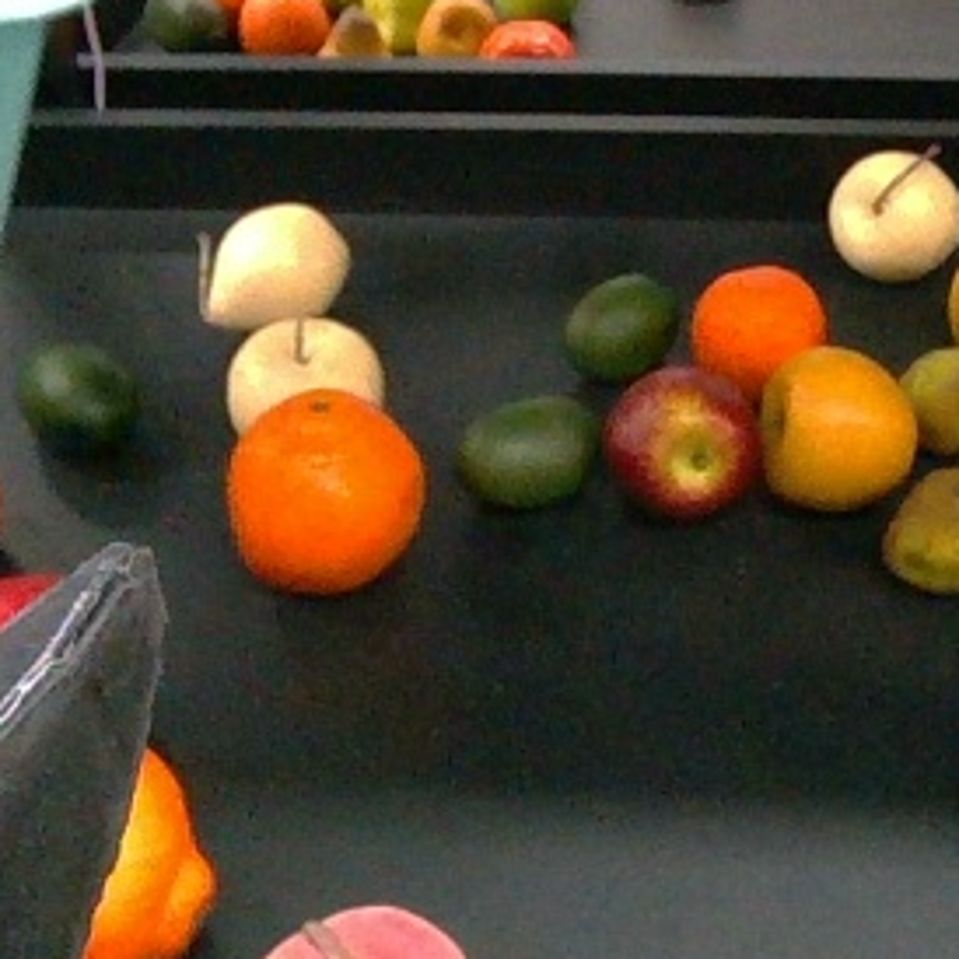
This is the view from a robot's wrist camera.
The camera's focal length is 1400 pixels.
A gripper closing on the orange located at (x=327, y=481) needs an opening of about 9.5 centimeters.
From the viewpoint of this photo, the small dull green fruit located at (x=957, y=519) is 69.4 centimeters away.
